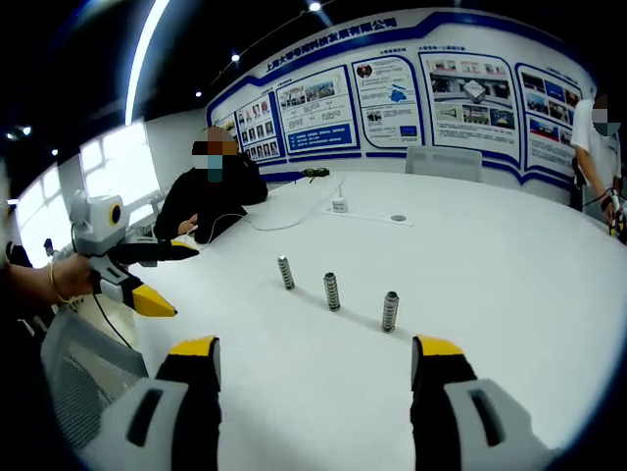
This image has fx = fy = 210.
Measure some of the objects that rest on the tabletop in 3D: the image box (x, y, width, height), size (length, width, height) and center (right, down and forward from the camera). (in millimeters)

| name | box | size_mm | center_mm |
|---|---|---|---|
| silver metal spring | [381, 291, 18, 42] | [14, 10, 56] | [85, 89, 209] |
| silver metal spring | [323, 272, 18, 39] | [15, 12, 57] | [24, 75, 259] |

